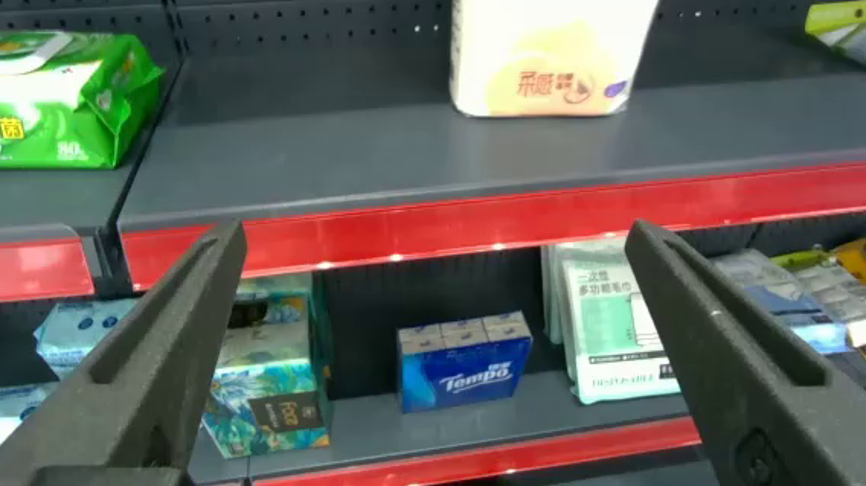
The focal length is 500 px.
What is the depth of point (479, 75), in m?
0.402
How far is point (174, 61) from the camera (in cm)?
54.7
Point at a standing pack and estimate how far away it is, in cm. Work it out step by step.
Location: (554, 44)
Opposite edges: (452, 45), (644, 45)
Size in pixels = 644 − 452 = 192 px
Physical size ≈ 15.1 cm
Depth = focal length × physical size / size in pixels = 500 × 15.1 / 192 = 39.3 cm
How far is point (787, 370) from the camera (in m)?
0.083
